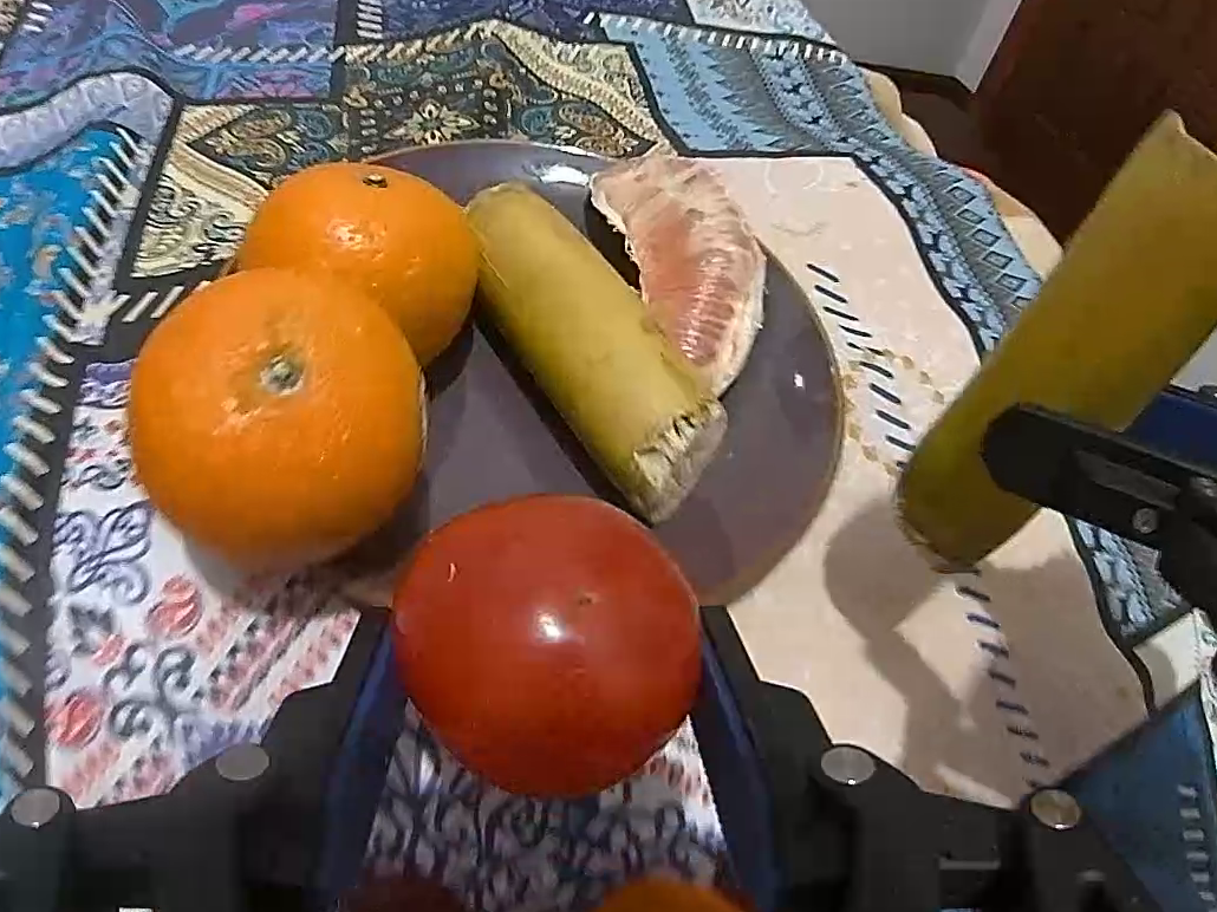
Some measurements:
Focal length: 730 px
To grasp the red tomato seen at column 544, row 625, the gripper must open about 4.1 cm.
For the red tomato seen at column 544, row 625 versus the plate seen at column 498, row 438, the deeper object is the plate.
